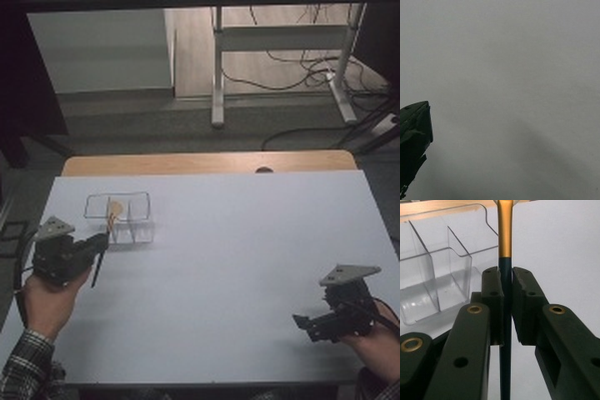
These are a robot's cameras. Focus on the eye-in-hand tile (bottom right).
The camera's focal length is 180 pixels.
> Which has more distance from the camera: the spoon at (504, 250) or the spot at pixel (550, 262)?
The spot at pixel (550, 262)
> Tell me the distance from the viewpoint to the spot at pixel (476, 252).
18.3 cm
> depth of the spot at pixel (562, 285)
30.4 cm
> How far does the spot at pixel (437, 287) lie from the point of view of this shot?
19.0 cm
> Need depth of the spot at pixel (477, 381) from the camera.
4.7 cm
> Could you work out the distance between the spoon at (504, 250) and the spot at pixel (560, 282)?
22.8 cm
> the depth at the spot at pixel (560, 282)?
30.7 cm
